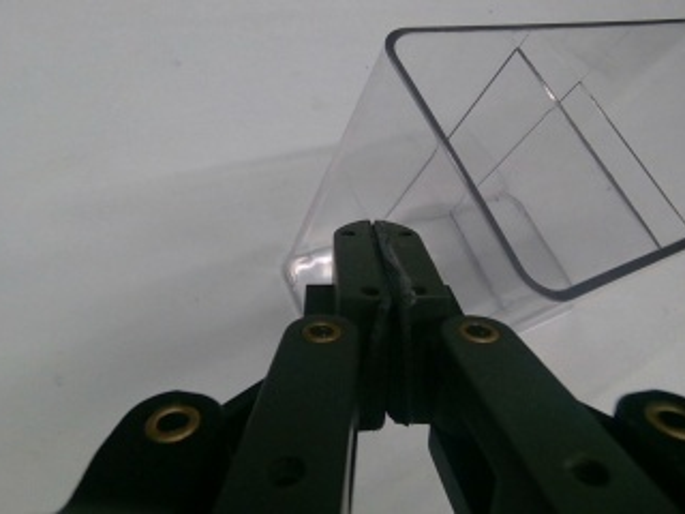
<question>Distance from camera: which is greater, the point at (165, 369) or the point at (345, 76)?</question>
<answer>the point at (345, 76)</answer>
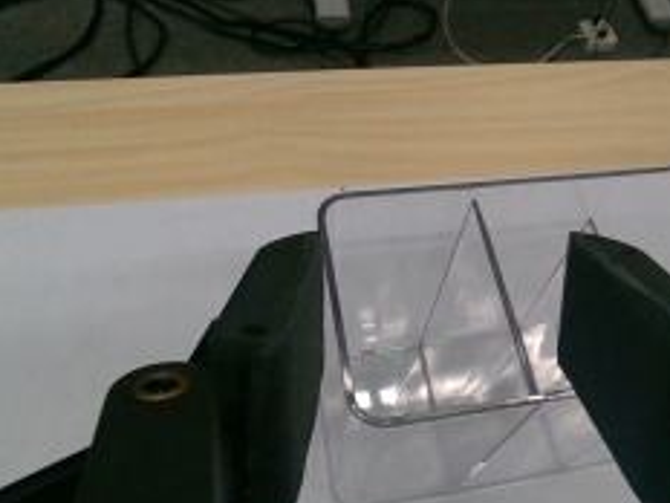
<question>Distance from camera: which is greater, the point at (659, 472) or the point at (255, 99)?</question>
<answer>the point at (255, 99)</answer>
